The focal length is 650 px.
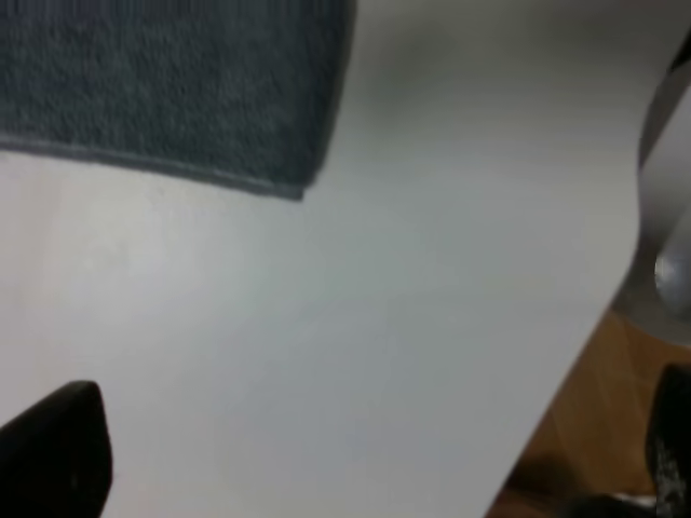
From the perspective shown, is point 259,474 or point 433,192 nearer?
point 433,192

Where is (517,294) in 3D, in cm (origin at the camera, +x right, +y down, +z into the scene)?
(6.5, 1.4, 24.6)

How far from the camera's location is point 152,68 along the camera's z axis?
0.700 ft

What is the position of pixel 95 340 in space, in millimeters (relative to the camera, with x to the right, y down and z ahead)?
(-95, 32, 253)

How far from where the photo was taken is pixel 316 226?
23.6 centimetres

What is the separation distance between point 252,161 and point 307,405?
10.1 cm

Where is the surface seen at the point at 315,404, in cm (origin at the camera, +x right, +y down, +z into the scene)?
(-1.1, 5.9, 26.3)

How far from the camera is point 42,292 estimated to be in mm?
246

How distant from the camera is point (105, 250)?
9.43 inches

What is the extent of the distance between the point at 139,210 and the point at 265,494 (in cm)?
13.1

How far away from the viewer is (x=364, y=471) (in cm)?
27.5

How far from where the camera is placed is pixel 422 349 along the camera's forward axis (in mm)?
254

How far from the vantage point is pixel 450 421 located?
26.6 cm

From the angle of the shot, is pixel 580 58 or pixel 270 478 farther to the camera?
pixel 270 478

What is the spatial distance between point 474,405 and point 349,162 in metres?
0.111

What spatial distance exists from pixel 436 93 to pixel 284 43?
2.06 inches

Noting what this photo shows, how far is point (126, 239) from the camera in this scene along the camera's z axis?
0.781 feet

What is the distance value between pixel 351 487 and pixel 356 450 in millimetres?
19

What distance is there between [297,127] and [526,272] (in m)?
0.099

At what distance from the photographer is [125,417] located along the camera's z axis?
26.6 centimetres
